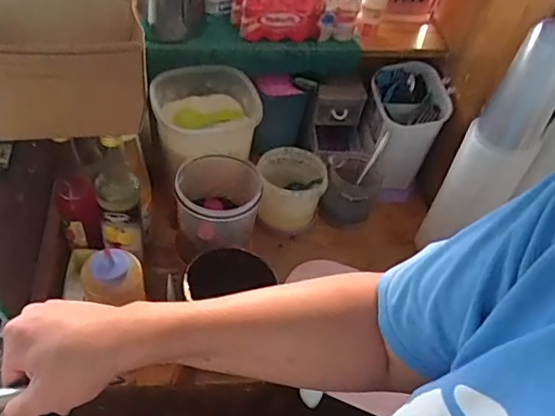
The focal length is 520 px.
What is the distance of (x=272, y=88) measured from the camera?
91.3 cm

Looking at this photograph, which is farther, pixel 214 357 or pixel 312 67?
pixel 312 67

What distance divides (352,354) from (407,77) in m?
0.652

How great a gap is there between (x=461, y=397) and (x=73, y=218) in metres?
0.558

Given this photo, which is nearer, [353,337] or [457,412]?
[457,412]

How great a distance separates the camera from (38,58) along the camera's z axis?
0.493 m

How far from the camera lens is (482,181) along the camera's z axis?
79.8 centimetres

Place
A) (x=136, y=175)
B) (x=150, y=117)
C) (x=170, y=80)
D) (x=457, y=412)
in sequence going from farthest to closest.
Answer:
(x=170, y=80) > (x=150, y=117) > (x=136, y=175) > (x=457, y=412)

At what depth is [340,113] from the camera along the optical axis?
0.940 metres

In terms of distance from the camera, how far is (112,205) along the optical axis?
65.1 centimetres

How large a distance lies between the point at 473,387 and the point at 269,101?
72.4 centimetres

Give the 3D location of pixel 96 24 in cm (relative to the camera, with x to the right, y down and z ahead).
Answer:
(-21.2, -21.1, 59.9)

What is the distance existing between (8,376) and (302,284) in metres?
0.249

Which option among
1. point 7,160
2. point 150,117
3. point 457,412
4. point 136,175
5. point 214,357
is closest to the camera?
point 457,412

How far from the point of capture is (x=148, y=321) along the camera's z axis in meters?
0.368

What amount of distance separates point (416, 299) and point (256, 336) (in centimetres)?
12.0

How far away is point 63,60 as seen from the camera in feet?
1.653

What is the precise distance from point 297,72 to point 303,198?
0.233 metres

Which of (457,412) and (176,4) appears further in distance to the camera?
(176,4)

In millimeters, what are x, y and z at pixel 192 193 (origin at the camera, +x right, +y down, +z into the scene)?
(-138, -22, 820)

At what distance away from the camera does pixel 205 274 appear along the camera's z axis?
675mm

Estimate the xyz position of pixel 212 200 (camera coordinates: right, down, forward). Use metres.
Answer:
(-0.106, -0.011, 0.827)

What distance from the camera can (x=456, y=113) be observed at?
87.4 cm
